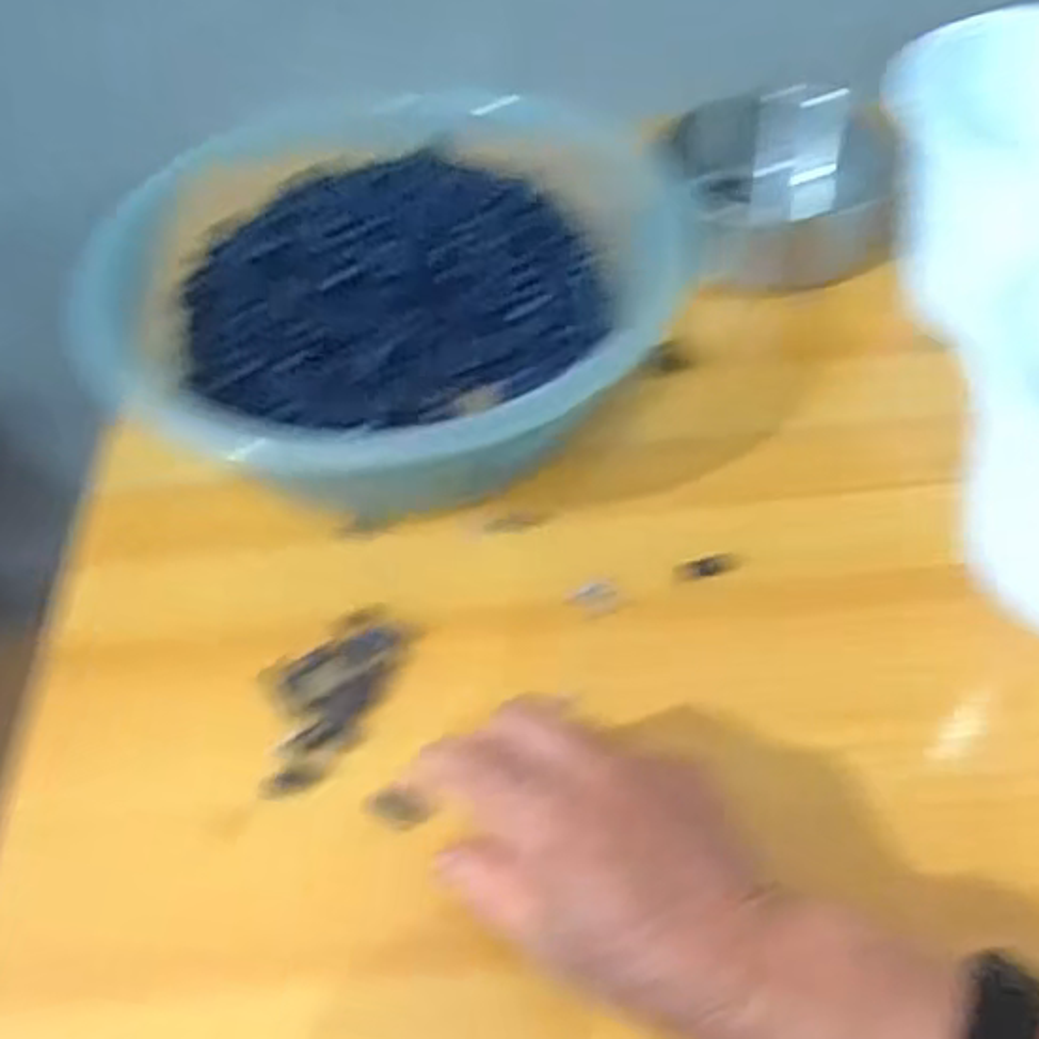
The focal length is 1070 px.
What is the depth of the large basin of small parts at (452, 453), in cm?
56.5
